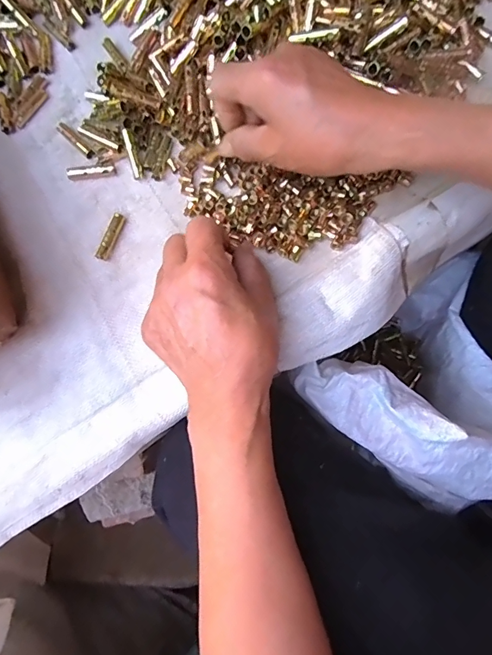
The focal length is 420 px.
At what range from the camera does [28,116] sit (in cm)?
37.4

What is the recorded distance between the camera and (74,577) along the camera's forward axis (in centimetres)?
57.3

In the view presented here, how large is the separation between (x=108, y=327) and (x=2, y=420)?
0.342ft

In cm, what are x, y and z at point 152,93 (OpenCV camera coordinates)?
(-7.7, -19.4, 34.9)

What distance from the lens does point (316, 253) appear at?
32.6 cm

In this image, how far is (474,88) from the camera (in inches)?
13.68

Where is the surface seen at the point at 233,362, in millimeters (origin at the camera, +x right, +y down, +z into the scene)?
(-7, 21, 247)

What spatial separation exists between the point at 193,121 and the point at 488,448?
36.5cm

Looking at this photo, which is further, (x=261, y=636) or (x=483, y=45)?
(x=483, y=45)

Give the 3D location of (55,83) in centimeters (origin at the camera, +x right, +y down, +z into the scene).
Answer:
(-17.2, -22.1, 38.1)

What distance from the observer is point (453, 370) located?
1.584ft

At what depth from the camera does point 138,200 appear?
351 mm

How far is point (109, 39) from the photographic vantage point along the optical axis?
14.92 inches

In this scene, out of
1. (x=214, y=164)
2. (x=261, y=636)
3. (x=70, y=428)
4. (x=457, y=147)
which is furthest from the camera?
(x=214, y=164)

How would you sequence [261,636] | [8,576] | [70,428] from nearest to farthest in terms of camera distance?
[261,636]
[70,428]
[8,576]

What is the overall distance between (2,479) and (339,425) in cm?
26.0

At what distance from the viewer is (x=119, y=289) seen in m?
0.329

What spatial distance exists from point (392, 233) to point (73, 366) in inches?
10.17

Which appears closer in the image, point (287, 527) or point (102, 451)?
point (287, 527)

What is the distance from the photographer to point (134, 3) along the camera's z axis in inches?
14.89

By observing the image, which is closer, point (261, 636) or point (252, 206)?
point (261, 636)

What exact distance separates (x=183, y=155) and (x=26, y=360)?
20.6cm
